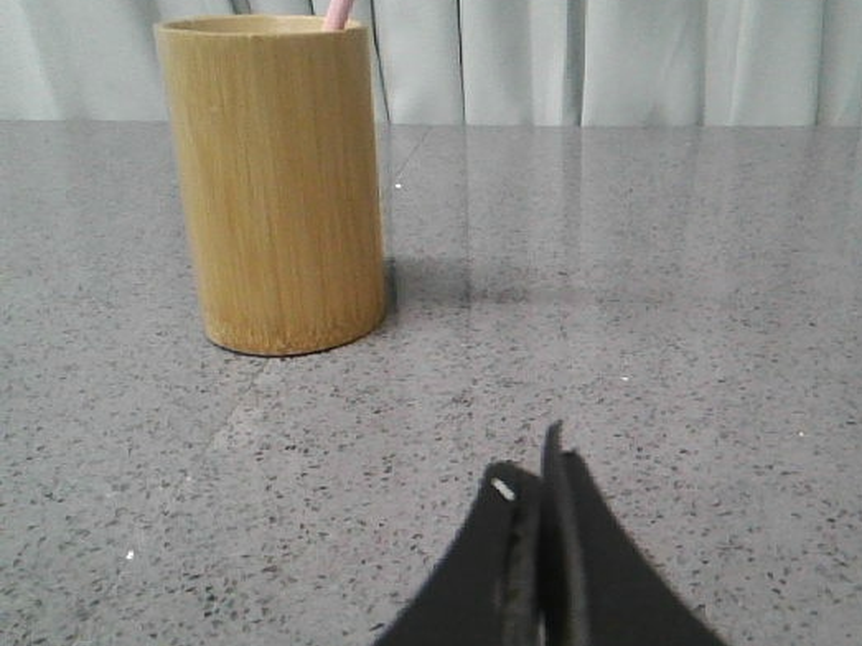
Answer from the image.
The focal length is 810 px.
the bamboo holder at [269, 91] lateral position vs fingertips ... Left 97 millimeters
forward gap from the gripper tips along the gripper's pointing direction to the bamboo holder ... 209 millimeters
